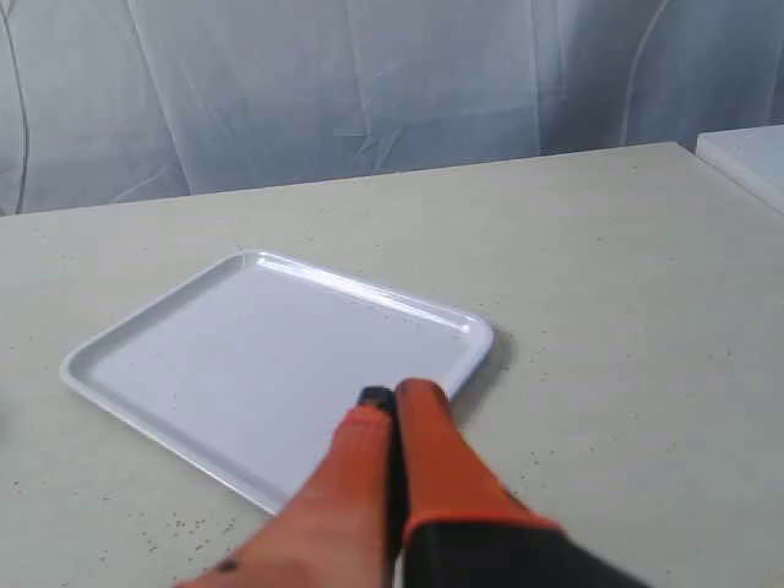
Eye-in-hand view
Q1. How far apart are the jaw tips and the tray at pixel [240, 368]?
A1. Distance is 0.322 m.

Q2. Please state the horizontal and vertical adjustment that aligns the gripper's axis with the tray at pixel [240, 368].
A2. Go 0.103 m to the left and 0.139 m down.

